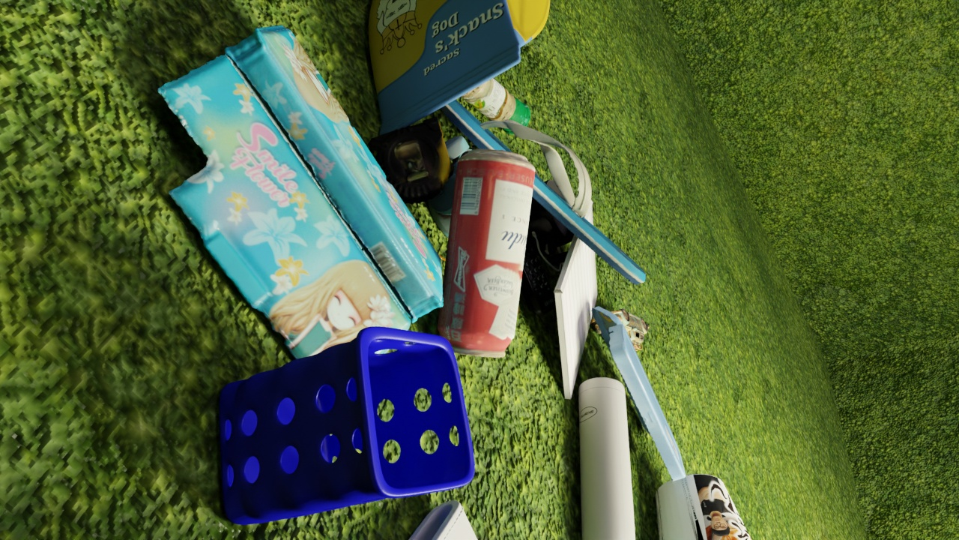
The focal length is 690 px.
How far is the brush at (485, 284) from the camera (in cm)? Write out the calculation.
Edge pixels: (445, 285), (521, 285)
Physical size parallel to the image plane ≈ 7.3 cm
Apparent size = 521 - 445 = 76 px
Depth = focal length * physical size / apparent size = 690 * 7.3 / 76 = 66.3 cm
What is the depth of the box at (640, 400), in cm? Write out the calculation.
Edge pixels: (602, 308), (682, 478)
Physical size parallel to the image plane ≈ 22.9 cm
Apparent size = sqrt((682 - 602)^2 + (478 - 308)^2) = 188 px
Depth = focal length * physical size / apparent size = 690 * 22.9 / 188 = 84.0 cm
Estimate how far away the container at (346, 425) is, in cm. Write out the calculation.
Edge pixels: (220, 443), (464, 398)
Physical size parallel to the image plane ≈ 13.9 cm
Apparent size = sqrt((464 - 220)^2 + (443 - 398)^2) = 248 px
Depth = focal length * physical size / apparent size = 690 * 13.9 / 248 = 38.7 cm
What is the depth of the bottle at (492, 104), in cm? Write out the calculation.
Edge pixels: (476, 87), (527, 125)
Physical size parallel to the image plane ≈ 7.4 cm
Apparent size = sqrt((527 - 476)^2 + (125 - 87)^2) = 64 px
Depth = focal length * physical size / apparent size = 690 * 7.4 / 64 = 79.8 cm
